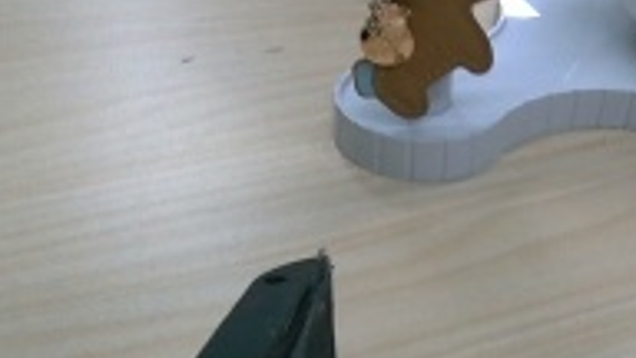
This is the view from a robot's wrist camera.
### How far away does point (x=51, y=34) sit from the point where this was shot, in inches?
12.3

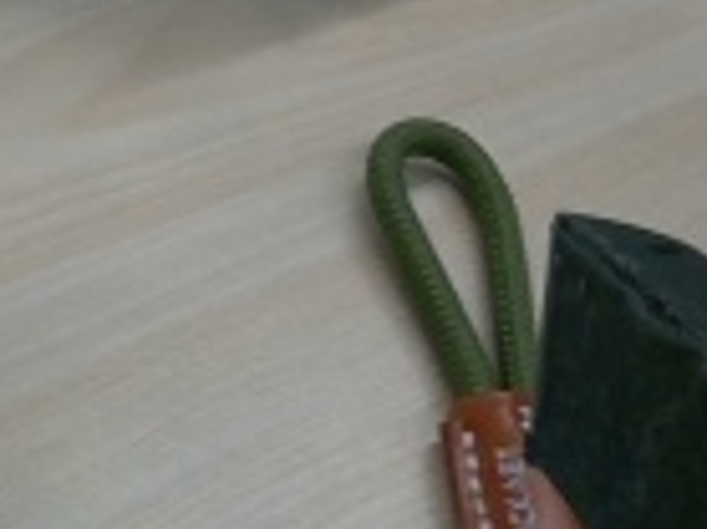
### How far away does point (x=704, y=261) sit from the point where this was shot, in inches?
3.9

